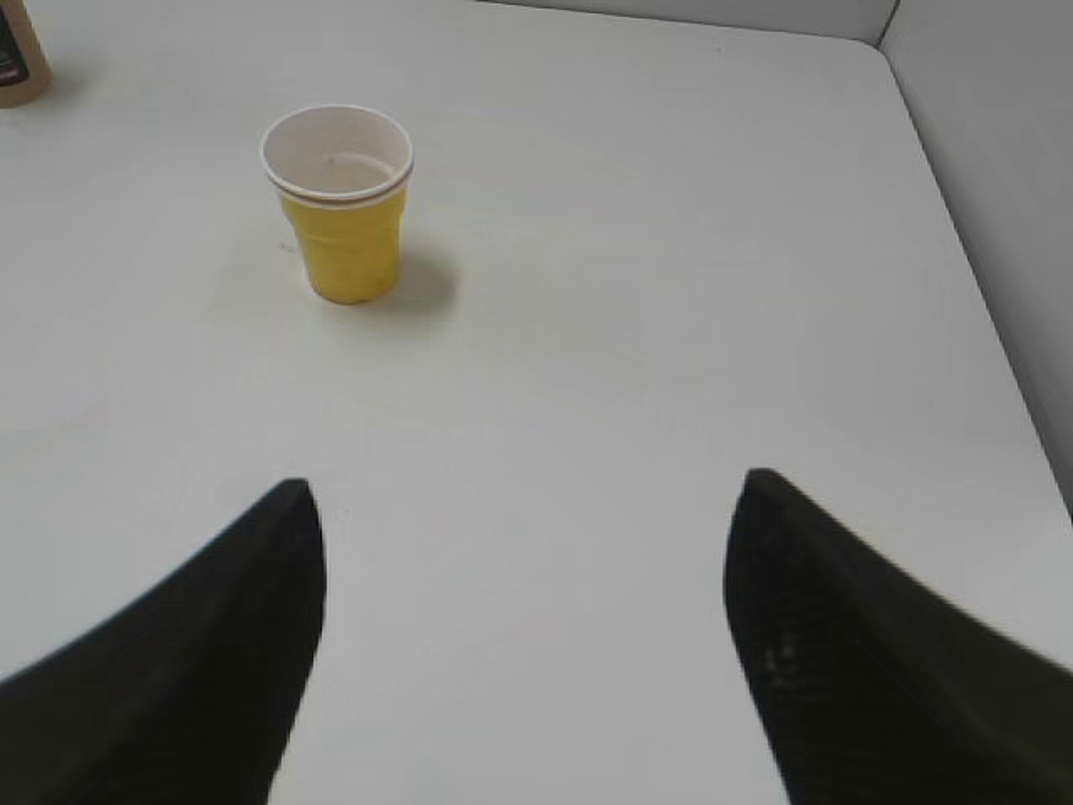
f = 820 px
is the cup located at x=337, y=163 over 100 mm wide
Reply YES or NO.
NO
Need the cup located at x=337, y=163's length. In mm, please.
about 95 mm
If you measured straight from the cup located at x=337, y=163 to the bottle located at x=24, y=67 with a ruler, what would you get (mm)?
about 227 mm
